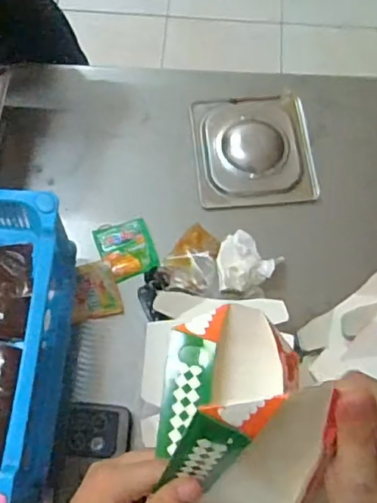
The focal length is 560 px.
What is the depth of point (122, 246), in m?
0.74
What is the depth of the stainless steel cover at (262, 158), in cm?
80.6
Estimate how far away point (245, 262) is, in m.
0.69
